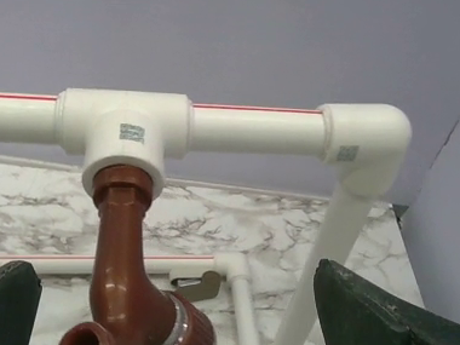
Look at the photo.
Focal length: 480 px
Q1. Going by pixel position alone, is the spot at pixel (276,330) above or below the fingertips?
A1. In the picture, the spot at pixel (276,330) is below the fingertips.

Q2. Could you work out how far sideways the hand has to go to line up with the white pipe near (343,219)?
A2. 100 millimetres right, roughly.

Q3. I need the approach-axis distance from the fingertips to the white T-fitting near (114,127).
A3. Around 86 millimetres to go.

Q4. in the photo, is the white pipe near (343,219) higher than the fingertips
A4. Yes.

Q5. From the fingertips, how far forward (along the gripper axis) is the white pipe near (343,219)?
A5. About 104 millimetres along the axis.

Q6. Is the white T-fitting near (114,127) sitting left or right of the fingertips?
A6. Looks like left.

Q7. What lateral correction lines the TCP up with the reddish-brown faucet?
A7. Just about 11 millimetres left.

